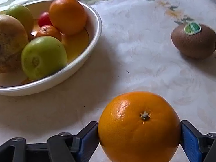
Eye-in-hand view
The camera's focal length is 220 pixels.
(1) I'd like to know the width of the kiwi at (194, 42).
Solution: 5.6 cm.
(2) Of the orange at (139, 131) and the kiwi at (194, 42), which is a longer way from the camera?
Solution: The kiwi.
